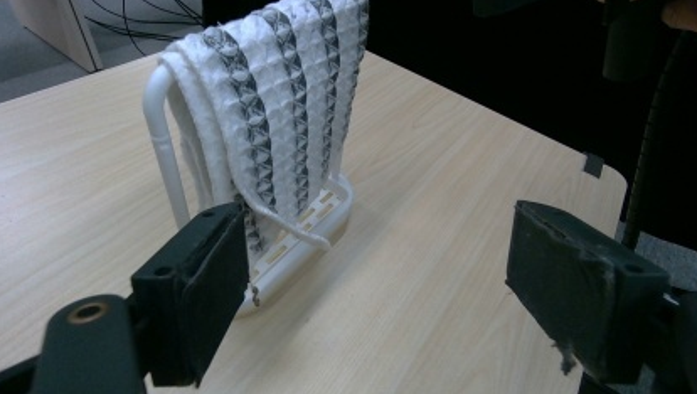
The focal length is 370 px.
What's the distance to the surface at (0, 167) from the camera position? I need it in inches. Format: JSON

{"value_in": 13.1}

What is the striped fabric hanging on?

It is hanging over a white rack.

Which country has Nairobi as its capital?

Kenya

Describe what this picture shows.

A robot gripper's two open jaws are in front of a light wooden table, where a striped cloth hangs over a small white rack, with some cables on the floor in the background.

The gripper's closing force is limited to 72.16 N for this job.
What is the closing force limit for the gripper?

72.16 N

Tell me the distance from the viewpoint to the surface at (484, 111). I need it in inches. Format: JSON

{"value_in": 20.2}

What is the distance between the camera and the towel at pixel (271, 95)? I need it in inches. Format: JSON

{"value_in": 6.8}

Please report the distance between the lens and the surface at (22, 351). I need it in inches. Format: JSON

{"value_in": 9.3}

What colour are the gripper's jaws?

The gripper's jaws are black.

